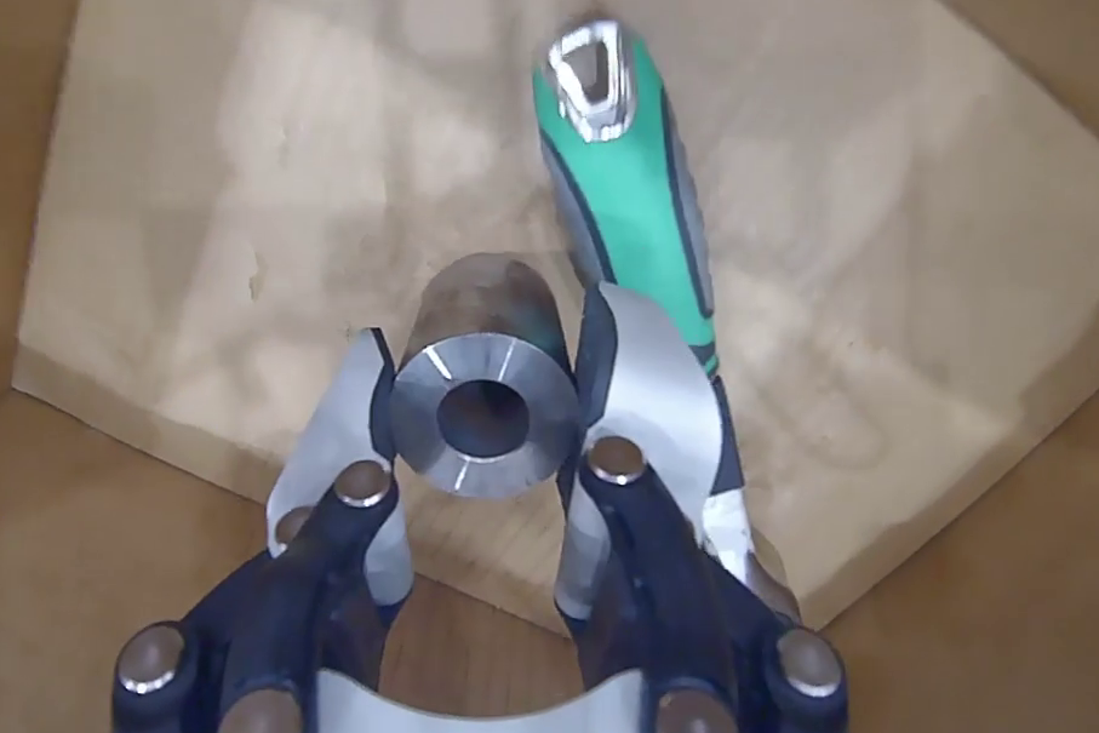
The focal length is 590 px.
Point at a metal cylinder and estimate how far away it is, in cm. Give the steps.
Location: (482, 402)
Opposite edges: (393, 388), (569, 366)
Span in pixels = sqrt((569 - 393)^2 + (388 - 366)^2) = 177 px
Physical span ≈ 3.2 cm
Distance = focal length * physical span / span in pixels = 590 * 3.2 / 177 = 10.7 cm
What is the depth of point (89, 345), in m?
0.175
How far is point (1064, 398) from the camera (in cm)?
16.1
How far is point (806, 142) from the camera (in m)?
0.136
